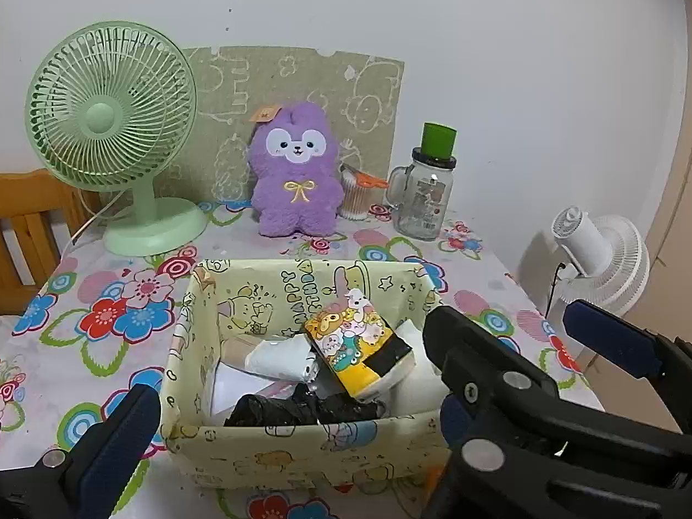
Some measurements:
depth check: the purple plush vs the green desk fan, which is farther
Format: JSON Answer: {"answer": "purple plush"}
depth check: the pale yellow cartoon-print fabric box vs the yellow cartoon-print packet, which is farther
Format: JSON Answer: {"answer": "yellow cartoon-print packet"}
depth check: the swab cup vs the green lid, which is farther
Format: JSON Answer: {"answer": "swab cup"}
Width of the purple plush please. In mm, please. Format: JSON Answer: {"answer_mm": 126}
